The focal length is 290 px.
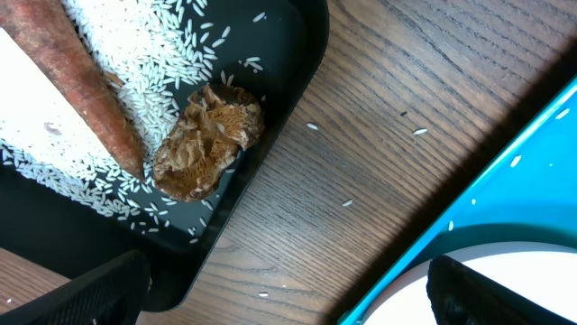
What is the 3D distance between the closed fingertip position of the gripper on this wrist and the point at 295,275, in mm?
110

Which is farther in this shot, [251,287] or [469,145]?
[251,287]

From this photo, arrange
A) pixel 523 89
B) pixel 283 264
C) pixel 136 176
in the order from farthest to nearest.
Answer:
pixel 283 264
pixel 136 176
pixel 523 89

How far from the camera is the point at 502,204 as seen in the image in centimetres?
15.9

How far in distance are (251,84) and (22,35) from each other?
101 mm

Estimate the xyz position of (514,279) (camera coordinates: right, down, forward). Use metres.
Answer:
(0.121, 0.062, 0.156)

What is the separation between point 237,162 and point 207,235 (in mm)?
55

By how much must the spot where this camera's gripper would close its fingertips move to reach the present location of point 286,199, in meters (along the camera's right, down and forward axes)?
(-0.001, -0.012, 0.081)

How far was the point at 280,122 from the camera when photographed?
0.498 feet

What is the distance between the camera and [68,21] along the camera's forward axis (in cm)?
14.0

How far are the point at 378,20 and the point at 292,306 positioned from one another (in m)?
0.188

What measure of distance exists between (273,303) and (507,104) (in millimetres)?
188

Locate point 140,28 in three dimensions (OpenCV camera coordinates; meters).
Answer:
(-0.073, -0.066, 0.143)

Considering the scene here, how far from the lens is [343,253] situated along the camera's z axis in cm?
18.6

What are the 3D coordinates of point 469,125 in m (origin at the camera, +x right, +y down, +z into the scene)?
(0.092, -0.019, 0.149)

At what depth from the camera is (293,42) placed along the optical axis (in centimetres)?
14.1

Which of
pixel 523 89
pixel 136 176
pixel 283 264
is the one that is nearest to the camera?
pixel 523 89

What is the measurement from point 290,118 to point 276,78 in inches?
0.87

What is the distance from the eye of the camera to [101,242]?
7.08 inches

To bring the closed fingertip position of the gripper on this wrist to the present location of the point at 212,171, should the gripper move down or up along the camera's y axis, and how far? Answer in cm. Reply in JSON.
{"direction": "up", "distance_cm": 3.0}

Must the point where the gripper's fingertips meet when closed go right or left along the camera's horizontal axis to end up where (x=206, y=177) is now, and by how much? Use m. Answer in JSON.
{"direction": "left", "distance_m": 0.040}

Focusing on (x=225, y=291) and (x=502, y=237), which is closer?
(x=502, y=237)

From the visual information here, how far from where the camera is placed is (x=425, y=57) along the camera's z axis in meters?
0.139

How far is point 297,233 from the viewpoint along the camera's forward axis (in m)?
0.184

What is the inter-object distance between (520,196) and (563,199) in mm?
22

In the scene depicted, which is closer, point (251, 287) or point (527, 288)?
point (527, 288)

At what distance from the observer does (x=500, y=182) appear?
0.155 metres
